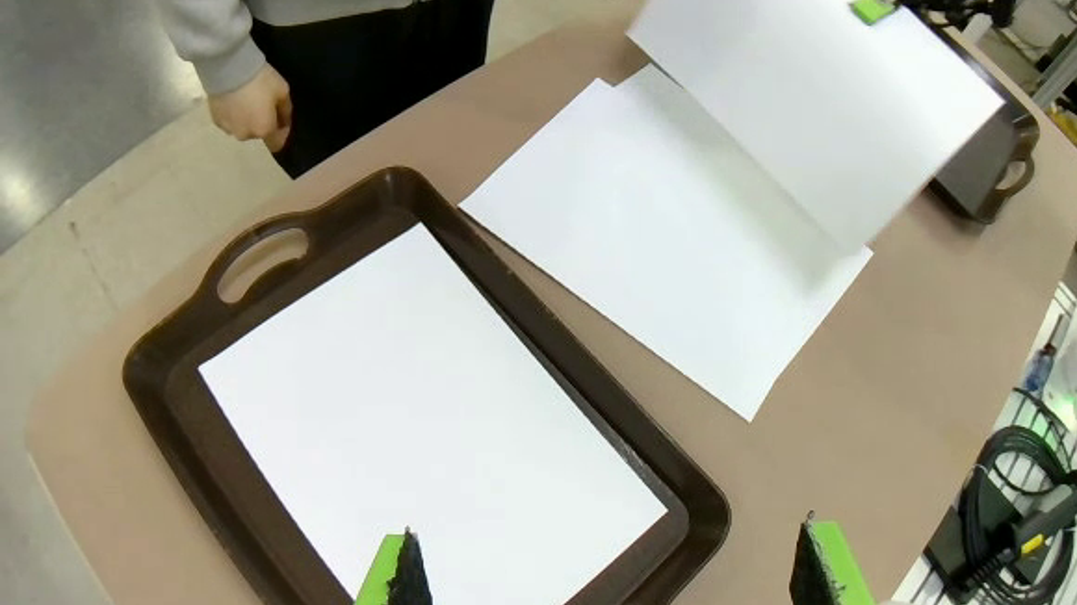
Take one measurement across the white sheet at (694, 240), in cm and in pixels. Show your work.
Actual size ≈ 30.0 cm
Opposite edges: (545, 128), (812, 329)
Size in the image = sqrt((812 - 545)^2 + (329 - 128)^2) = 334 px
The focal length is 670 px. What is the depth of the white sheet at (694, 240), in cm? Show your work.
Depth = focal length * actual size / size in the image = 670 * 30.0 / 334 = 60.2 cm
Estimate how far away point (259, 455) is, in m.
0.43
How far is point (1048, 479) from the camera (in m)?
0.72
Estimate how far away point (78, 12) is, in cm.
159.2
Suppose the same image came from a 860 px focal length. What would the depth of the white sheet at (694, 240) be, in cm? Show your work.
Depth = focal length * actual size / size in the image = 860 * 30.0 / 334 = 77.2 cm
